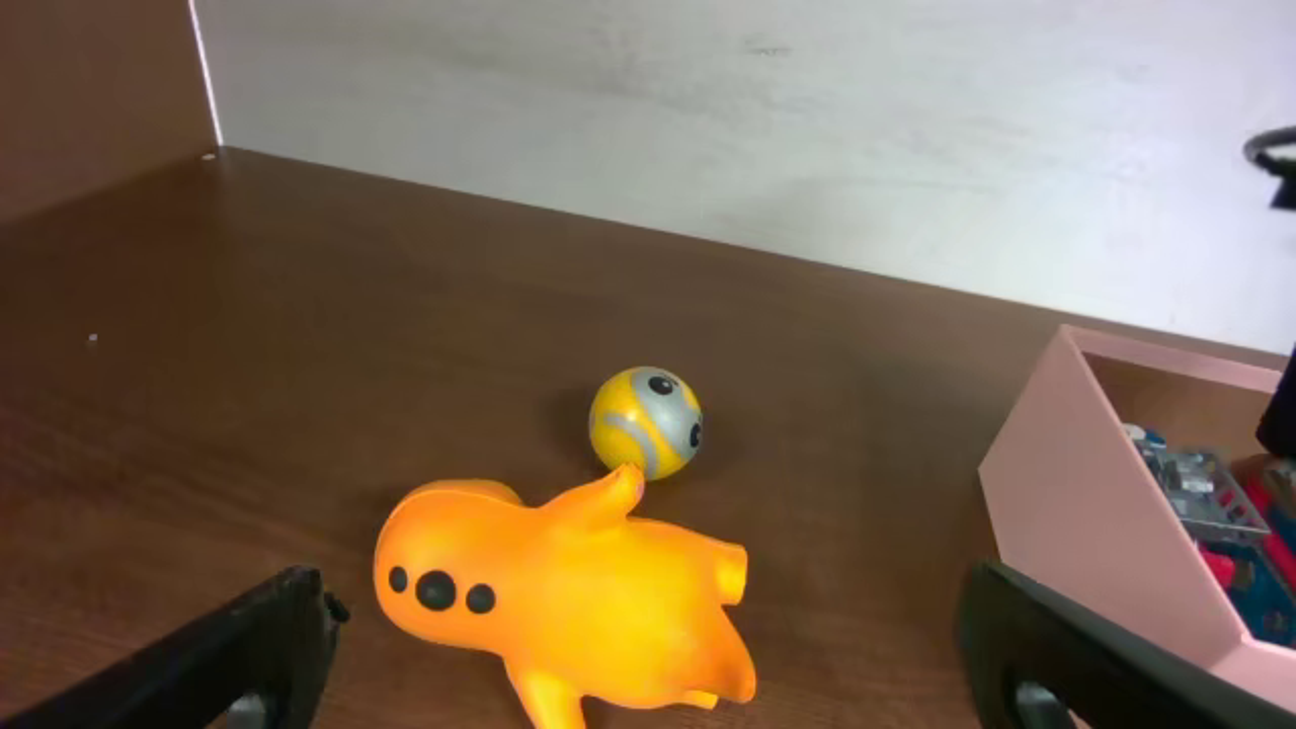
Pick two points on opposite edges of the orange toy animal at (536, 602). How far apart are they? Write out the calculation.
Actual size ≈ 12.5 cm
Edges: (386, 615), (743, 585)
Size in the image = sqrt((743 - 386)^2 + (615 - 585)^2) = 358 px
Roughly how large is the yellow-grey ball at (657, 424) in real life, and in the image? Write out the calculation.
Actual size ≈ 5.4 cm
Edges: (590, 424), (701, 424)
Size in the image = 701 - 590 = 111 px
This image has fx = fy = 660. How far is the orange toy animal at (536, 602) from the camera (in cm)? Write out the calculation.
Distance from the camera = focal length * actual size / size in the image = 660 * 12.5 / 358 = 23.0 cm
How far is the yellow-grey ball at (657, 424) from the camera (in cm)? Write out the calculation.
Distance from the camera = focal length * actual size / size in the image = 660 * 5.4 / 111 = 32.1 cm
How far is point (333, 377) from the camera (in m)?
0.38
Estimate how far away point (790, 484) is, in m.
0.35
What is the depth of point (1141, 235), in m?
0.54
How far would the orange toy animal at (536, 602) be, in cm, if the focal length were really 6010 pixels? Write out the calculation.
Distance from the camera = focal length * actual size / size in the image = 6010 * 12.5 / 358 = 209.8 cm
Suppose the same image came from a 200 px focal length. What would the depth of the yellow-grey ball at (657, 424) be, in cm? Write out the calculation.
Distance from the camera = focal length * actual size / size in the image = 200 * 5.4 / 111 = 9.7 cm
